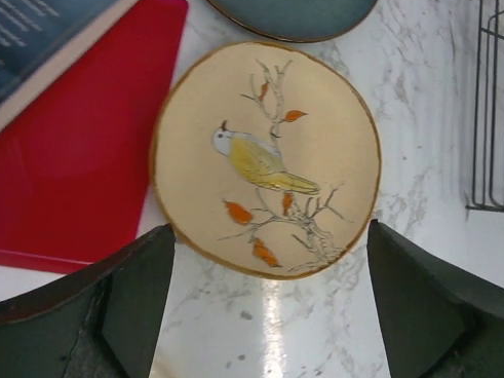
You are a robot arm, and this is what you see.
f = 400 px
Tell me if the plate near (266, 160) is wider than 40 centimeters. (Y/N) N.
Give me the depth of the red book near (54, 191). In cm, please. That's 29.9 centimeters.
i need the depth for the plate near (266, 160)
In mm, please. It's roughly 347 millimeters from the lens.
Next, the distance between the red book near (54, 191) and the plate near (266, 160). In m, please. Best guess: 0.167 meters.
